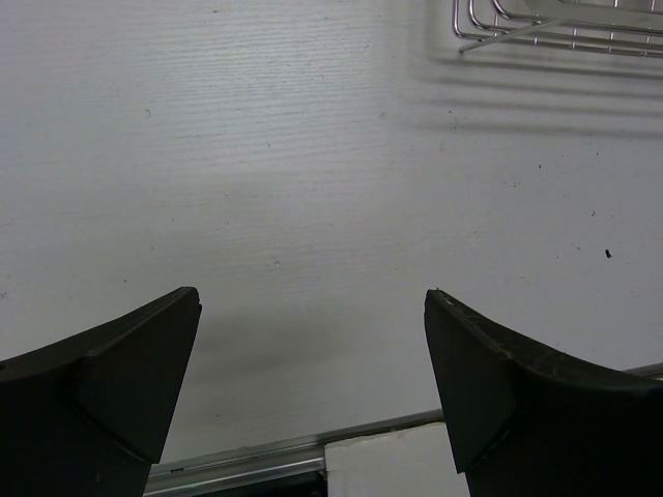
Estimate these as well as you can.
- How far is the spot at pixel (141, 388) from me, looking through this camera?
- Roughly 4.2 inches.
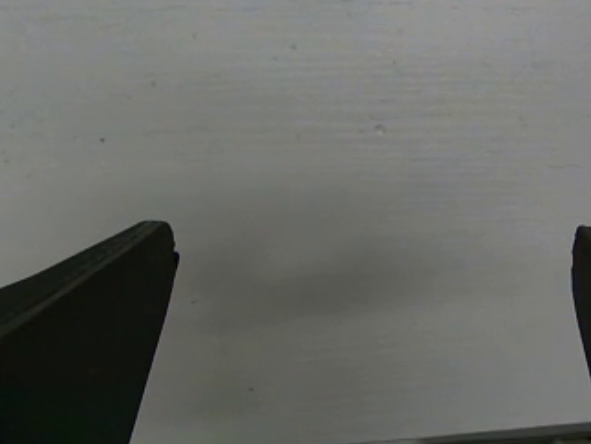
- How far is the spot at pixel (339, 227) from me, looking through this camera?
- Roughly 10.8 inches.
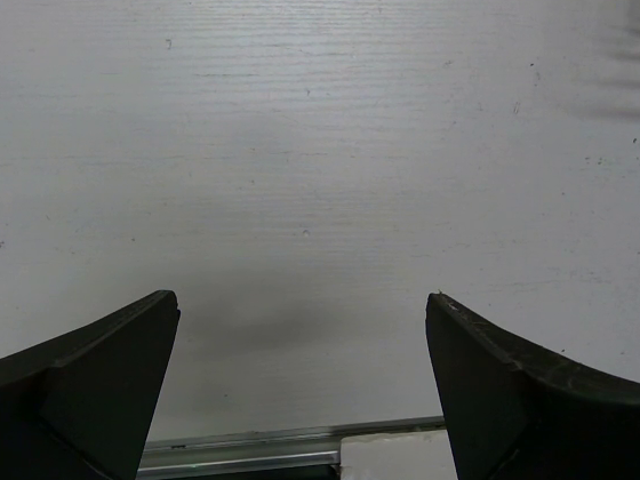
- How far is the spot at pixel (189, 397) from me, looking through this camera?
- Roughly 11.0 inches.
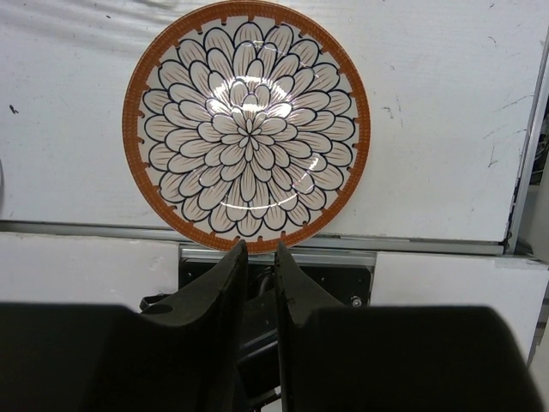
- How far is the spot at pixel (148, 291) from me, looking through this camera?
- Roughly 13.8 inches.
